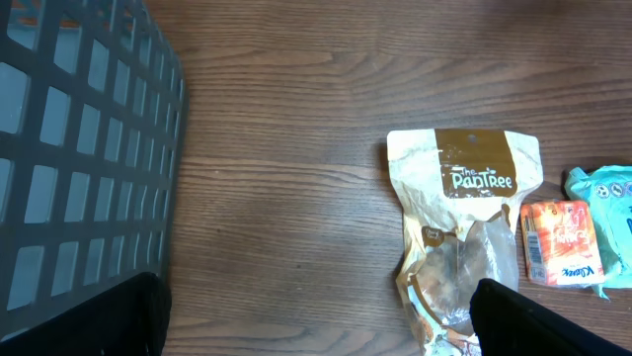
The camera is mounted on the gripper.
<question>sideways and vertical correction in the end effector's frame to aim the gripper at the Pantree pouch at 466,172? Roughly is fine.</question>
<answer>right 13 cm, down 5 cm</answer>
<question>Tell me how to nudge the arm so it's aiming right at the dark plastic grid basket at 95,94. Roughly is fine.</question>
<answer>left 12 cm, up 4 cm</answer>
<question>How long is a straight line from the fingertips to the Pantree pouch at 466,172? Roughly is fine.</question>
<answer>~23 cm</answer>
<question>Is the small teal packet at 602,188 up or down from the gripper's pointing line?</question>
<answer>down</answer>
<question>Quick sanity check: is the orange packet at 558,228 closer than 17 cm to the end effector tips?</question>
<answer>no</answer>
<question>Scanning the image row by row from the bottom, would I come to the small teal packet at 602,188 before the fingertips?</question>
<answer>no</answer>
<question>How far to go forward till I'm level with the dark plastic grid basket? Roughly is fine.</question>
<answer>~11 cm</answer>
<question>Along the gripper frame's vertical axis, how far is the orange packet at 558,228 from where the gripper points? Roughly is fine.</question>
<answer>down 10 cm</answer>
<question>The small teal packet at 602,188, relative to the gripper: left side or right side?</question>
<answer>right</answer>
